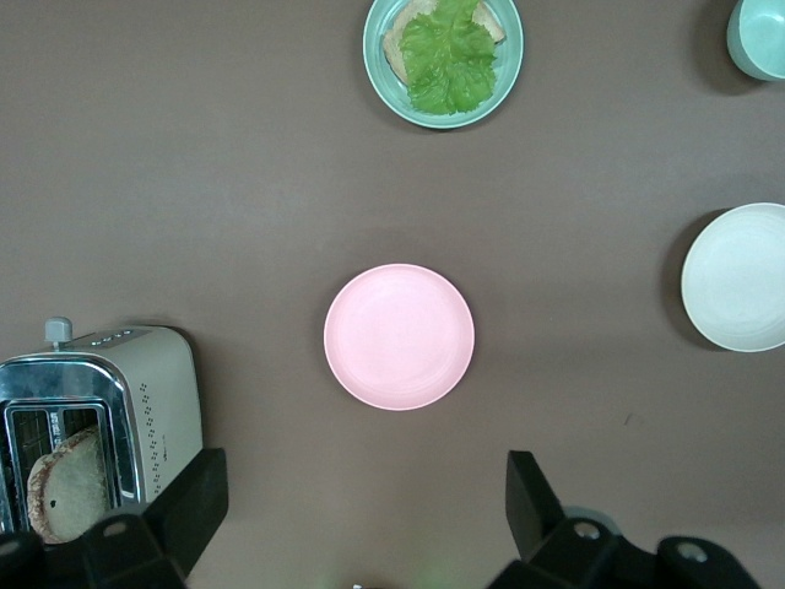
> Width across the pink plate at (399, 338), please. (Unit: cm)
About 20.1 centimeters across.
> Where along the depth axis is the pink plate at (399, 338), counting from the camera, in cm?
Around 64.8 centimeters.
